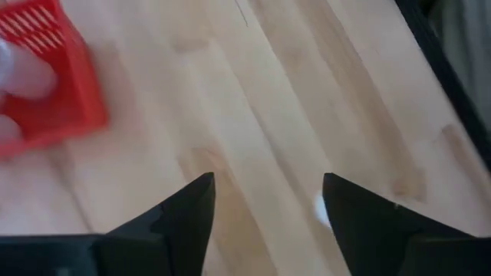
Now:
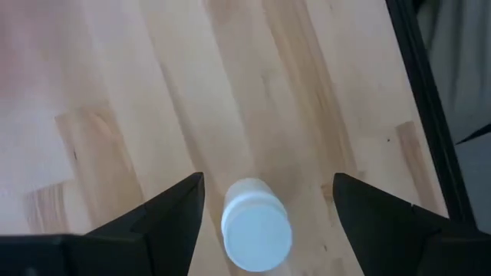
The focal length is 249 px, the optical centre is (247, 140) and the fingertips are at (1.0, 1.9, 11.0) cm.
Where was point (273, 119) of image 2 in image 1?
[342, 135]
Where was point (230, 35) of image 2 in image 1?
[301, 77]
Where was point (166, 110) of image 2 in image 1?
[260, 141]
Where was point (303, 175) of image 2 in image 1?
[373, 176]
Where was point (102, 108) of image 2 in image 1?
[211, 146]
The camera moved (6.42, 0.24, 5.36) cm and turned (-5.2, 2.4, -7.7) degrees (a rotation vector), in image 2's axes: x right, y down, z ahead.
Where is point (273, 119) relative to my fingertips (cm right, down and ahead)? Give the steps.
In image 1: (342, 135)
Lens distortion: small
Corrected for the turn = (342, 135) rotated by (5.2, -2.4, 7.7) degrees = (332, 125)
Shift in x = 332 − 273 = 59 px
Pixels from centre = 332 − 247 = 85 px
Depth = (focal length × move right − pixels from centre × move ahead) / shift = (249 × 6.42 − 85 × 5.36) / 59 = (1598.58 − 455.6) / 59 = 1142.98 / 59 = 19.4 cm
Right of the camera = (x − centre x) × depth / focal length = (273 − 247) × 19.4 / 249 = 2.0 cm
Down from the camera = (y − centre y) × depth / focal length = (119 − 140) × 19.4 / 249 = -1.6 cm
From the fingertips = (right, down, depth) − fingertips = (2.0, -1.6, 19.4) − (1.0, 1.9, 11.0) = (1.0, -3.5, 8.4) cm
Between the fingers? no
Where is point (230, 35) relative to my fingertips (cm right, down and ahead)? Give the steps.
In image 1: (301, 77)
Lens distortion: small
Corrected for the turn = (301, 77) rotated by (5.2, -2.4, 7.7) degrees = (301, 60)
Shift in x = 301 − 230 = 71 px
Pixels from centre = 301 − 247 = 54 px
Depth = (focal length × move right − pixels from centre × move ahead) / shift = (249 × 6.42 − 54 × 5.36) / 71 = (1598.58 − 289.44) / 71 = 1309.14 / 71 = 18.4 cm
Right of the camera = (x − centre x) × depth / focal length = (230 − 247) × 18.4 / 249 = -1.3 cm
Down from the camera = (y − centre y) × depth / focal length = (35 − 140) × 18.4 / 249 = -7.8 cm
From the fingertips = (right, down, depth) − fingertips = (-1.3, -7.8, 18.4) − (1.0, 1.9, 11.0) = (-2.3, -9.7, 7.4) cm
Between the fingers? no
